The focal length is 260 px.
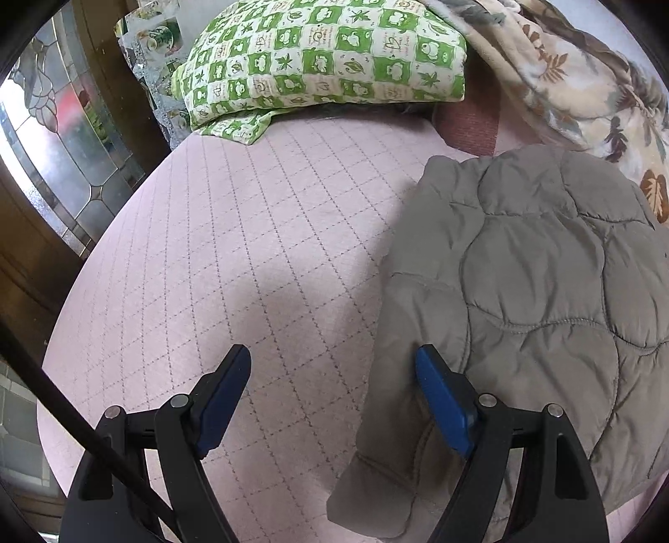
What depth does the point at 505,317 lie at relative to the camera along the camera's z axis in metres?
0.112

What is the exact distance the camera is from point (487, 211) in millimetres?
162

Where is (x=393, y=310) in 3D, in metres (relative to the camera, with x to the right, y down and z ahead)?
(0.031, 0.016, 0.130)

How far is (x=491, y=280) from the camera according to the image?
0.413ft

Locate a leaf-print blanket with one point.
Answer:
(586, 79)

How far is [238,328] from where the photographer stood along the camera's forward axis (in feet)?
0.665

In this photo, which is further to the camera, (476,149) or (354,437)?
(476,149)

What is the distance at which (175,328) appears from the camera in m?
0.208

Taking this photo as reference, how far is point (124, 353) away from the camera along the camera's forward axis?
0.196 meters

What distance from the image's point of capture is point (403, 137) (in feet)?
1.088

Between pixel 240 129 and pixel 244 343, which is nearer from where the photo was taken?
pixel 244 343

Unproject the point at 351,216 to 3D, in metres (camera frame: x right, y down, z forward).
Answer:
(0.019, -0.065, 0.258)

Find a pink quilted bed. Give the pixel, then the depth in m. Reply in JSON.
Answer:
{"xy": [234, 267], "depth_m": 0.239}

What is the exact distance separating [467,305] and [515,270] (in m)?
0.038

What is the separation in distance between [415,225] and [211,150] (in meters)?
0.385

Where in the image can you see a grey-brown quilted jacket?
(540,293)

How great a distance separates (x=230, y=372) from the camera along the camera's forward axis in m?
0.091

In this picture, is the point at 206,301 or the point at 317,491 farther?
the point at 206,301

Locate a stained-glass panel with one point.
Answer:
(50, 138)

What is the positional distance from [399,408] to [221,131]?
47.8 centimetres

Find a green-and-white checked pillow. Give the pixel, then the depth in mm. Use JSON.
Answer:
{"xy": [326, 59], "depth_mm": 237}

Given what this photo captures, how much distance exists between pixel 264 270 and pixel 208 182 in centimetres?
20.1
